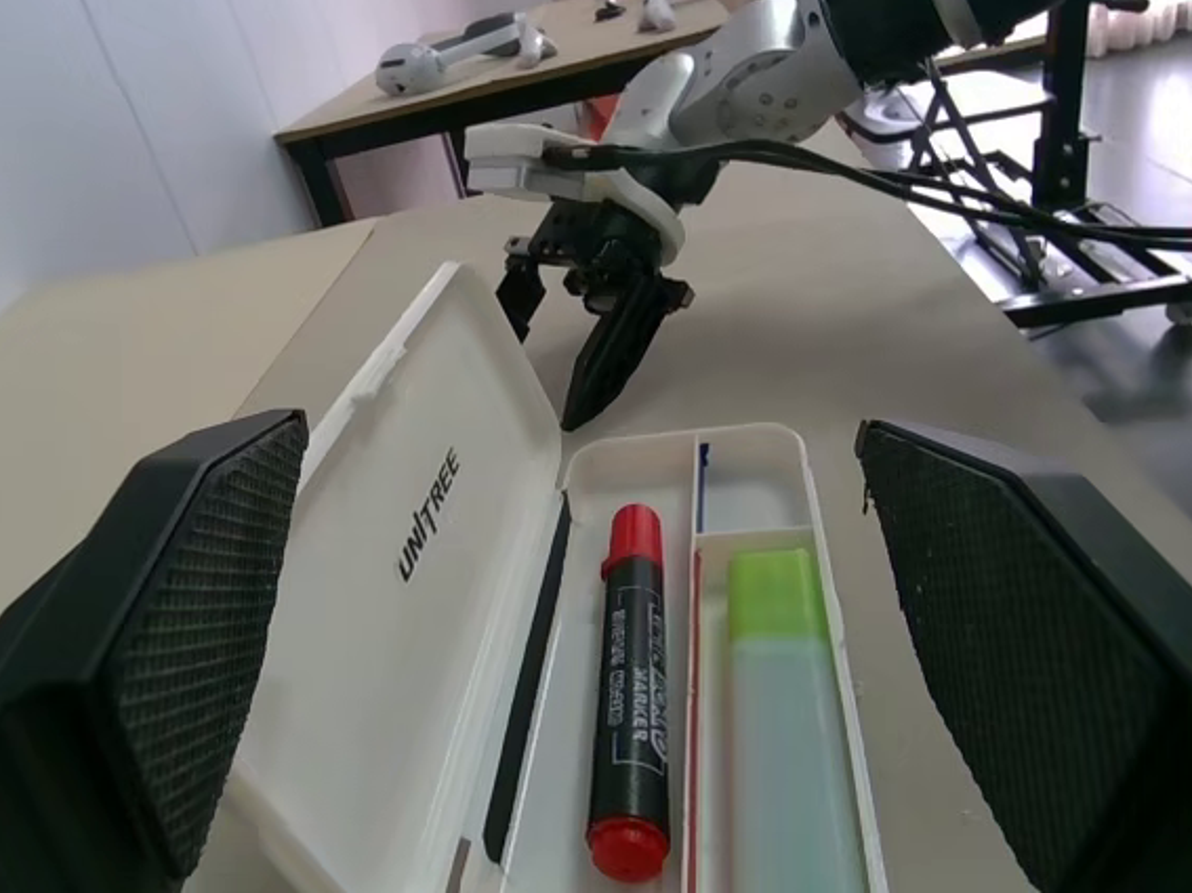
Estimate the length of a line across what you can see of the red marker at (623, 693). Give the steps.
Physical span ≈ 1.7 cm
Edge pixels: (600, 693), (665, 693)
Span in the image = 665 - 600 = 65 px
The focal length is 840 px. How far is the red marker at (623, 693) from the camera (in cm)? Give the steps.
Distance from the camera = focal length * physical span / span in the image = 840 * 1.7 / 65 = 22.0 cm
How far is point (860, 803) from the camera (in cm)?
17.8
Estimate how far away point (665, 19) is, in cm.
131.0
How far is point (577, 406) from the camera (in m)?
0.359
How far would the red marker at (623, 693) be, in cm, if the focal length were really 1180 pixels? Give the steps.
Distance from the camera = focal length * physical span / span in the image = 1180 * 1.7 / 65 = 30.9 cm
